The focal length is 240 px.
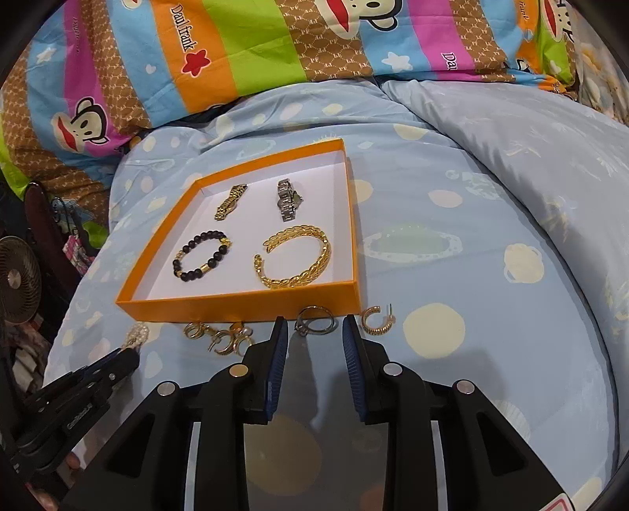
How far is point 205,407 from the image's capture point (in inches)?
2.20

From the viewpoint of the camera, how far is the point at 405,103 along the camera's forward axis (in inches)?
13.40

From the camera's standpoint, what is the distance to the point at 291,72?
396 mm

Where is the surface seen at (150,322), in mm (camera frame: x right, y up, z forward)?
(-150, -53, 179)

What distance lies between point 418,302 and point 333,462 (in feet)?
0.324

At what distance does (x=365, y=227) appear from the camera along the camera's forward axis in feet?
0.607

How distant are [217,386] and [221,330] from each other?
9.5cm

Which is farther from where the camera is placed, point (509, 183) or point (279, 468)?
point (509, 183)

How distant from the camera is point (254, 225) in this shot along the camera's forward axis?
228mm

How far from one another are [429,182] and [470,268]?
104 millimetres

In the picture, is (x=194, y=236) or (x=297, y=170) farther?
(x=297, y=170)

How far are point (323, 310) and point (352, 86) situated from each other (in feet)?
1.576

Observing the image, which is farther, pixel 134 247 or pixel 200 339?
pixel 134 247

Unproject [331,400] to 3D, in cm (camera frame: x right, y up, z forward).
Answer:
(0.8, -6.8, 10.8)

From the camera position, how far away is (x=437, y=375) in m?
0.102

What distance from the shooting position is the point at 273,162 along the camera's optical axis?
276 millimetres

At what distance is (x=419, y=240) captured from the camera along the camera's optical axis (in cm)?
16.2
